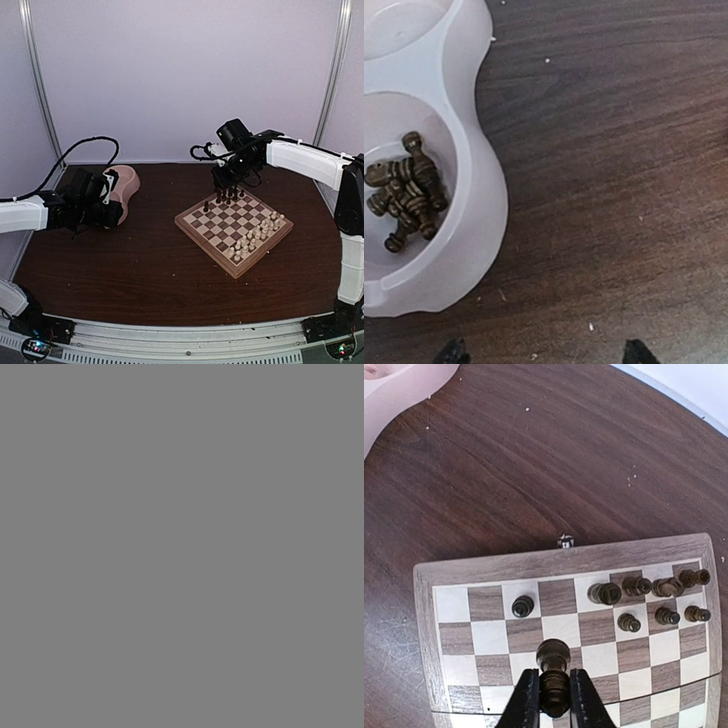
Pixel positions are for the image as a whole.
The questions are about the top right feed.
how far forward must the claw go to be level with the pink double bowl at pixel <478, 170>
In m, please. Approximately 0.116 m.
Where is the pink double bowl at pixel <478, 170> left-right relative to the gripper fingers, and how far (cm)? Left 3.7 cm.
